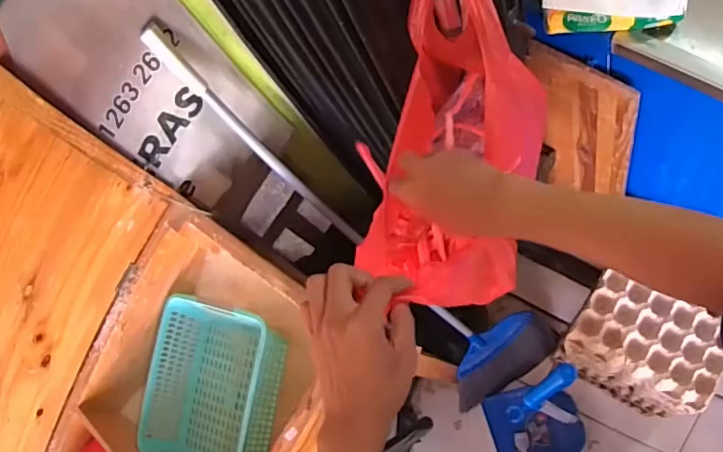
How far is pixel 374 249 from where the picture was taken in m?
0.53

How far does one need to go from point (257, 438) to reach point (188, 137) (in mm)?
508

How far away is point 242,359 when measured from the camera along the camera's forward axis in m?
1.02

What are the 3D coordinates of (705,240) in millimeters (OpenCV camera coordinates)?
(245, 16, 363)

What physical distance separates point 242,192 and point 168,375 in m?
0.39

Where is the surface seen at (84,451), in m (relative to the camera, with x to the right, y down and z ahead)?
(-0.554, 0.437, 0.960)

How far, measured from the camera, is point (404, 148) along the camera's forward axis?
23.08 inches

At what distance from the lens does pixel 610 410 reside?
1.29 metres

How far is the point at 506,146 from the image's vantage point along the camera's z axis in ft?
1.93

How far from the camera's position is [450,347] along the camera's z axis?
1.30 metres

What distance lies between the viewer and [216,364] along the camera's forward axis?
3.428ft

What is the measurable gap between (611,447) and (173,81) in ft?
4.23

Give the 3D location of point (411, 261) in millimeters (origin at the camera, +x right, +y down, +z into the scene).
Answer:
(58, 41, 671)

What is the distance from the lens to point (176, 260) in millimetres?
1008

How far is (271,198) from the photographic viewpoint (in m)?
1.27
